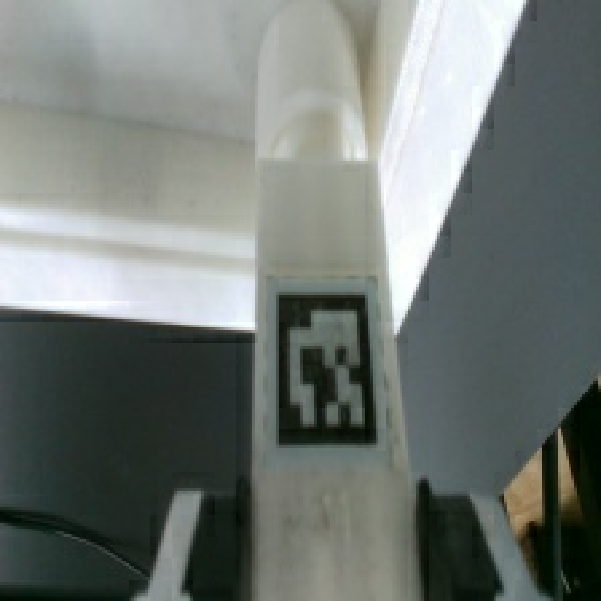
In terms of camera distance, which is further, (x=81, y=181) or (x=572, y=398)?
(x=572, y=398)

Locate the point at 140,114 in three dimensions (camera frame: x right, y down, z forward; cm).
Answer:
(-5.6, -3.5, 14.5)

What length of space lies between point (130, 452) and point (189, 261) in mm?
151

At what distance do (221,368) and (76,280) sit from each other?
93mm

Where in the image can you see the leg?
(323,323)

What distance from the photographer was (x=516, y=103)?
15.6 cm

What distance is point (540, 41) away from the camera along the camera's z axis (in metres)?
0.145

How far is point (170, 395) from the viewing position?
0.235 m

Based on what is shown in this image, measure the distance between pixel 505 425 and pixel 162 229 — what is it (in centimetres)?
23.4

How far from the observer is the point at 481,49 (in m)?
0.111

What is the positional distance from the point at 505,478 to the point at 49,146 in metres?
0.311

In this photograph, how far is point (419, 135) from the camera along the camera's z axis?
0.404ft

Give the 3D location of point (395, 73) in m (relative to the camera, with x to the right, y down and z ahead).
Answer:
(0.025, -0.034, 0.115)

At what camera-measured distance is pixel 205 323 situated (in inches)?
6.12

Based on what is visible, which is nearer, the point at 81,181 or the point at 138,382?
the point at 81,181

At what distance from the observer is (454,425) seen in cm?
27.4

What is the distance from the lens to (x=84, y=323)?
20.0cm

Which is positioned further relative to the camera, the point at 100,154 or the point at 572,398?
the point at 572,398
